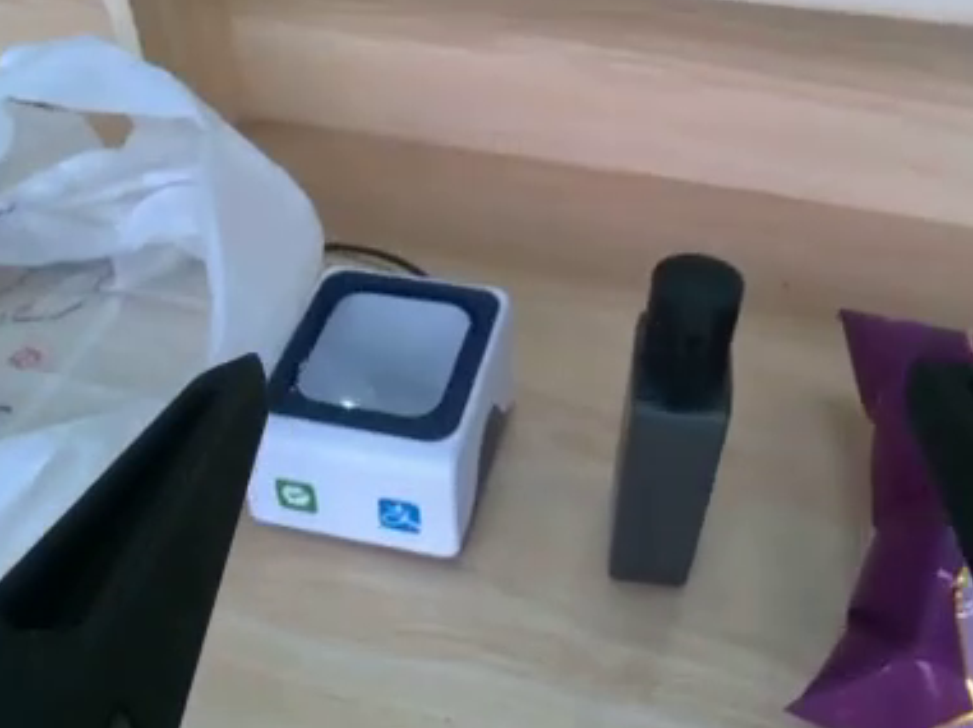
Give me the width of the bottle seen at (662, 466), please. (Unit: centimeters) Just the number.
=> 3.5
For this image, determine the depth of the worktop seen at (560, 696). (Unit: centimeters) Just the number.
=> 33.1
